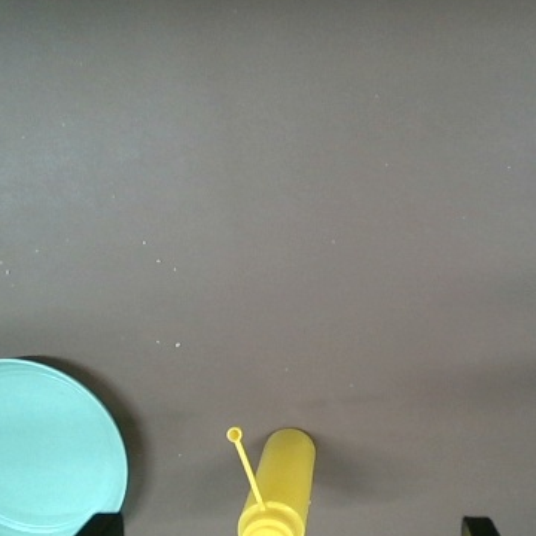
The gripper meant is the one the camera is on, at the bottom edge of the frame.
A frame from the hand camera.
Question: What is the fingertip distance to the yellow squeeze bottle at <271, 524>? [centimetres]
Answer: 24.1 centimeters

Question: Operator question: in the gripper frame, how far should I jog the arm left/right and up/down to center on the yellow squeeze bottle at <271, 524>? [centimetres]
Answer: left by 3.2 centimeters / down by 10.5 centimeters

